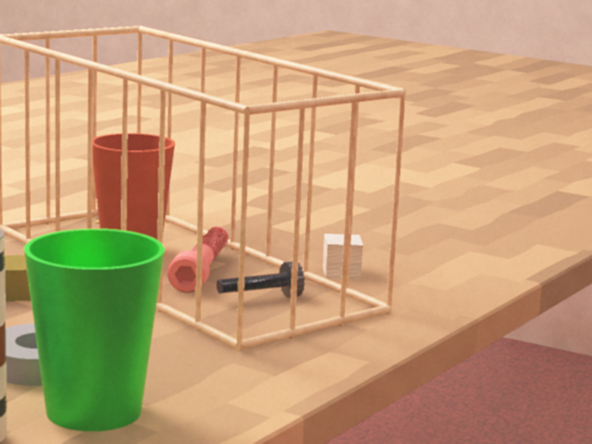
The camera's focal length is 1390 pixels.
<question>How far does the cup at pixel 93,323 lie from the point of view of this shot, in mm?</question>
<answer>Estimated at 829 mm.</answer>
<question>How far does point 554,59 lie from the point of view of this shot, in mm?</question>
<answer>Estimated at 3299 mm.</answer>
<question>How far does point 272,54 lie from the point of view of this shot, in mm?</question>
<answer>Estimated at 2330 mm.</answer>
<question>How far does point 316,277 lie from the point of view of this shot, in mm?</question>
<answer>Estimated at 1152 mm.</answer>
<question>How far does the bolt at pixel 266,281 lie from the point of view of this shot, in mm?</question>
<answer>Estimated at 1106 mm.</answer>
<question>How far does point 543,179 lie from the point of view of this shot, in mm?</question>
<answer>Estimated at 1549 mm.</answer>
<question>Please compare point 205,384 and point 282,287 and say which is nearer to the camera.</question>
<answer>It's point 205,384.</answer>
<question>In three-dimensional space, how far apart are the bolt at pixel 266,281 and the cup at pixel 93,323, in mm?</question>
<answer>Just about 294 mm.</answer>
